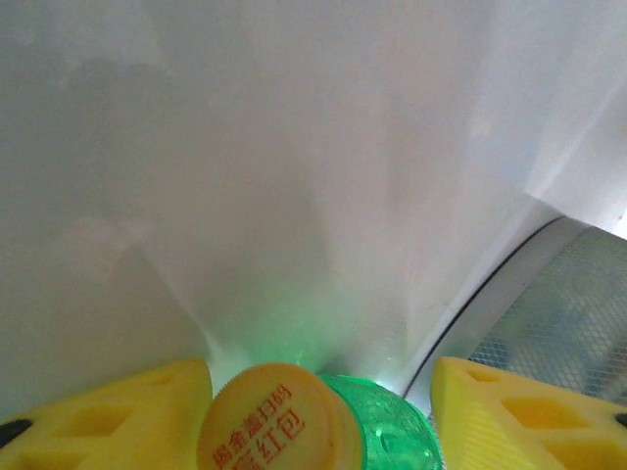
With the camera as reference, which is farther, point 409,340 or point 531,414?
point 409,340

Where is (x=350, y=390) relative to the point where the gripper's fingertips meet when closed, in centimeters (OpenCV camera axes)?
(1.0, 1.5, 3.0)

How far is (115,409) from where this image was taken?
0.232 ft

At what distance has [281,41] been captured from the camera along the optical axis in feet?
0.21

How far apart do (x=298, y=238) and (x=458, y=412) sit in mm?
51

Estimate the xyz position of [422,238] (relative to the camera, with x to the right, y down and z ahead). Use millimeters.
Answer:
(39, 1, 137)

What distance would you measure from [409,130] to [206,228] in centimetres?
5.8

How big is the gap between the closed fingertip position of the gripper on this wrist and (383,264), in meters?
0.05

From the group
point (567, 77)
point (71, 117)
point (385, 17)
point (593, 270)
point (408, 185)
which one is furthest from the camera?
point (593, 270)

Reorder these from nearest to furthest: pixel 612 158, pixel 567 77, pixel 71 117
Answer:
pixel 71 117 < pixel 567 77 < pixel 612 158

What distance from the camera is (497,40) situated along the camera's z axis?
104 mm

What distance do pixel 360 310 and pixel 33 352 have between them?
0.10 metres

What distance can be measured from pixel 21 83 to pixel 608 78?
8.65 inches

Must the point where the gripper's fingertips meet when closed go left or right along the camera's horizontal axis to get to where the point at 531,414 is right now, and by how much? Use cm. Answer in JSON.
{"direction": "right", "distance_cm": 3.9}

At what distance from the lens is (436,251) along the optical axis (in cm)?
15.1

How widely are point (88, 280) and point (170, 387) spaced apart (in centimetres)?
2.7

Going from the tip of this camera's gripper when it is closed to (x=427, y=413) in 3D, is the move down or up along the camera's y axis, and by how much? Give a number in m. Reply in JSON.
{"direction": "down", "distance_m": 0.068}

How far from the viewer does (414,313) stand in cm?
17.2

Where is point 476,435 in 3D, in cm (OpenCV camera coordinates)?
(3.0, 3.7, 7.0)

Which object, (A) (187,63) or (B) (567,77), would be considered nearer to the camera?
(A) (187,63)

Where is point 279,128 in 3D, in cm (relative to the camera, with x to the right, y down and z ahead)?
(-0.7, -2.0, 7.4)

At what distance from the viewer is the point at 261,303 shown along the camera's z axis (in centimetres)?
9.8

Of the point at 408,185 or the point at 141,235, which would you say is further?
the point at 408,185

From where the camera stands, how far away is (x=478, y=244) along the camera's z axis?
0.18 metres

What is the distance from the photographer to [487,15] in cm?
9.5

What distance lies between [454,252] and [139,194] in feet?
0.44

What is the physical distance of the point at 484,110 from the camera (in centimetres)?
11.8
